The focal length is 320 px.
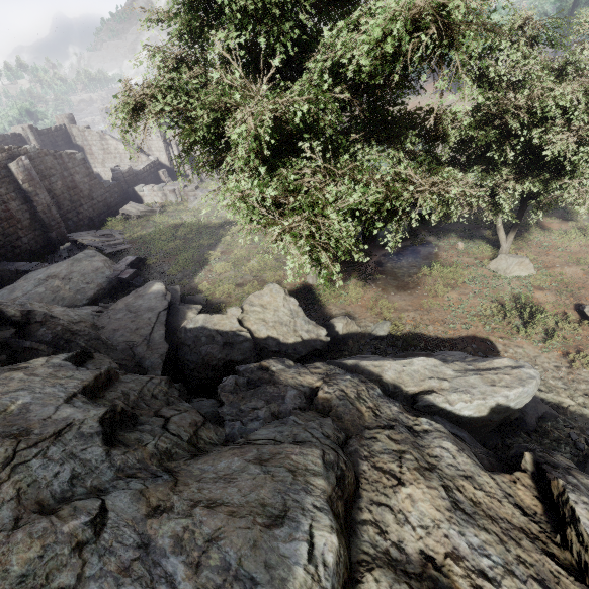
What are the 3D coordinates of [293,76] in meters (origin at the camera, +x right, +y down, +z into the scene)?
(-0.02, -7.91, 11.43)

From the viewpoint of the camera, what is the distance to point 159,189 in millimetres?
30407

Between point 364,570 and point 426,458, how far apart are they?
2.00 meters

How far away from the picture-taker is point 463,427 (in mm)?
7413

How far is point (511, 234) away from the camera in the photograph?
539 inches

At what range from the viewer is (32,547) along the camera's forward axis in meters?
2.89

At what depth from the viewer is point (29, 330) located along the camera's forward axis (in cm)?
895

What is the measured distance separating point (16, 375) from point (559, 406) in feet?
41.3

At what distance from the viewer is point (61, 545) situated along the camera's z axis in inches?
114

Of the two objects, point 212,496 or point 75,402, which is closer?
point 212,496

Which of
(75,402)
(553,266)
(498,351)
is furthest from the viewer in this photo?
(553,266)

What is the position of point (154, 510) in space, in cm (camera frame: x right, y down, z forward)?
(-140, 214, 330)

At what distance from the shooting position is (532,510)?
4437mm

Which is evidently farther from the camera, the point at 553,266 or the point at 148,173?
the point at 148,173

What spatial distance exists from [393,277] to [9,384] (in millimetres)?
13453

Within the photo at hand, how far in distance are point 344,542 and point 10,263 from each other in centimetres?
2554

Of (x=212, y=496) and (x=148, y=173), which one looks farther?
(x=148, y=173)

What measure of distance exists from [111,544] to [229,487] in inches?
43.6

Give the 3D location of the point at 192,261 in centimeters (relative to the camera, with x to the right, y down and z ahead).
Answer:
(-602, -198, 1905)

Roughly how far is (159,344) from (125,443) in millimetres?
7089

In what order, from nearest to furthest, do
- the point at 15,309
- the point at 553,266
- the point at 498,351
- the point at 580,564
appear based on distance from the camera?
1. the point at 580,564
2. the point at 15,309
3. the point at 498,351
4. the point at 553,266

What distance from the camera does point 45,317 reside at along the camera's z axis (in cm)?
917

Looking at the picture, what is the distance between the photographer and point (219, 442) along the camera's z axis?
4883mm
